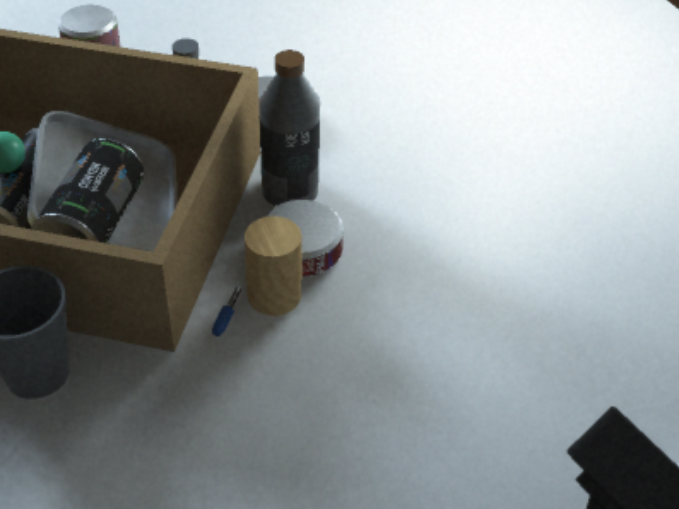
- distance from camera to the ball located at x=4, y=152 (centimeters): 97.5
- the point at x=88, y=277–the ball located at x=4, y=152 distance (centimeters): 19.9
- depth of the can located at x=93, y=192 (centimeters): 89.3
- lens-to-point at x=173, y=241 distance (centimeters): 85.3
